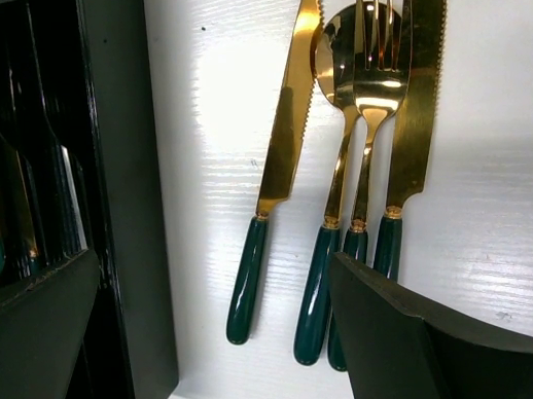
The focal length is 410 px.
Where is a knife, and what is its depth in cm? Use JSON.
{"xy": [416, 115], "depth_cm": 17.8}
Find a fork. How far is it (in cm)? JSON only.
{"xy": [381, 62], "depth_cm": 17.3}
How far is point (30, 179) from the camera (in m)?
0.28
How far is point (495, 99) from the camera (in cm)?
16.7
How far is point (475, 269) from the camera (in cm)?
18.8
